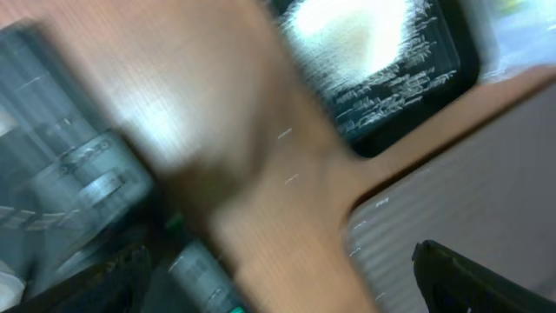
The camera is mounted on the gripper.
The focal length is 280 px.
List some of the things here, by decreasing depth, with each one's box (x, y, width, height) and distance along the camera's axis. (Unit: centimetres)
1. clear plastic bag: [463, 0, 93, 82], 31.9 cm
2. black electronic device: [269, 0, 211, 157], 31.9 cm

